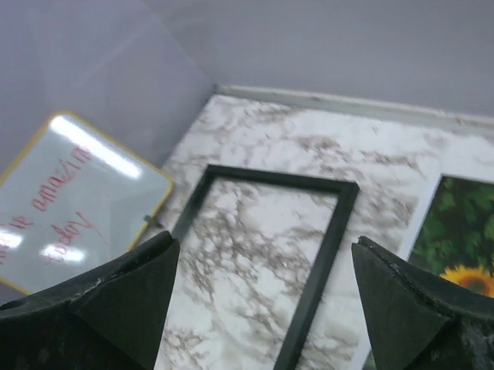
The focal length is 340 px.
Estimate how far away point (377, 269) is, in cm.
11.2
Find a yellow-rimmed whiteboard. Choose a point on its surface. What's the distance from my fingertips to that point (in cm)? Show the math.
Where the fingertips would meet: at (263, 244), depth ≈ 14.9 cm
Yellow-rimmed whiteboard: at (79, 195), depth ≈ 69.2 cm
Forward = object depth - fingertip depth = 69.2 - 14.9 = 54.3 cm
Right of the fingertips ≈ -40.5 cm
Down from the fingertips ≈ -2.9 cm
Distance = sqrt(forward^2 + right^2 + down^2) = sqrt(54.3^2 + (-40.5)^2 + (-2.9)^2) = 67.8 cm
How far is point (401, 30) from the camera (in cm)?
45.2
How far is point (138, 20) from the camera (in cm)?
76.0
